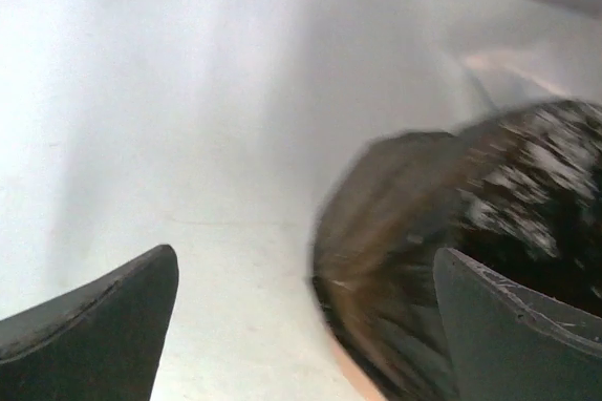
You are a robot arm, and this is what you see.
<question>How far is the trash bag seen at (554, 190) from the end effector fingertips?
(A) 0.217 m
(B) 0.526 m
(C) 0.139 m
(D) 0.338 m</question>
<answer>A</answer>
